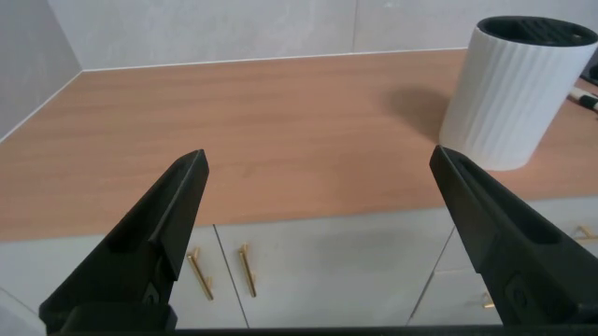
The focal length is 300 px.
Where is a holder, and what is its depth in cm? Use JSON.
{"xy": [509, 93], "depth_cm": 39.7}
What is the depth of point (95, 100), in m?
0.699
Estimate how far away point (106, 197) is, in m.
0.453
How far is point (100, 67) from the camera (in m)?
0.847
